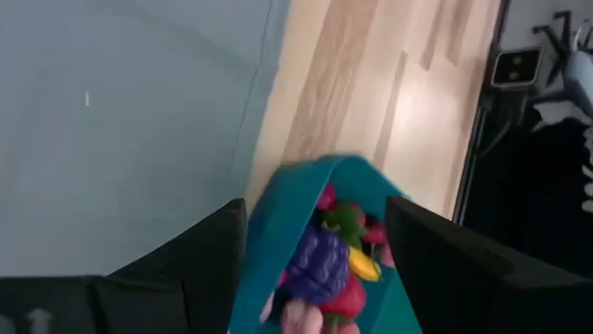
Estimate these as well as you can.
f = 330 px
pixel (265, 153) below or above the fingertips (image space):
above
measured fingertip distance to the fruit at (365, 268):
17 cm
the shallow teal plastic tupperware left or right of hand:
left
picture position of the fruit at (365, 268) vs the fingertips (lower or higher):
lower
